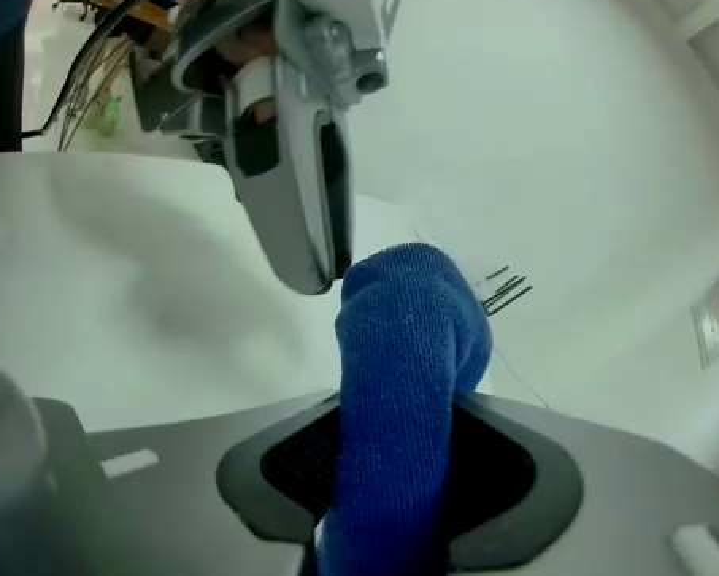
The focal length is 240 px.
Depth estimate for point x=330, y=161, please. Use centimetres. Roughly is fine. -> 15 cm.
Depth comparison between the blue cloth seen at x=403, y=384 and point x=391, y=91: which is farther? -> Point x=391, y=91.
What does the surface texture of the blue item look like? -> It has a fine, ribbed knit texture.
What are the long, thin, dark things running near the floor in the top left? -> Cables
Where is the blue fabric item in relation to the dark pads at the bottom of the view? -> The blue fabric item is between the two dark pads.
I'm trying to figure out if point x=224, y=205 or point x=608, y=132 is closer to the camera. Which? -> Point x=224, y=205.
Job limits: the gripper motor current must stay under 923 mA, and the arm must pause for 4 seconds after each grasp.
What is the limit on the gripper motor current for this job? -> Under 923 mA
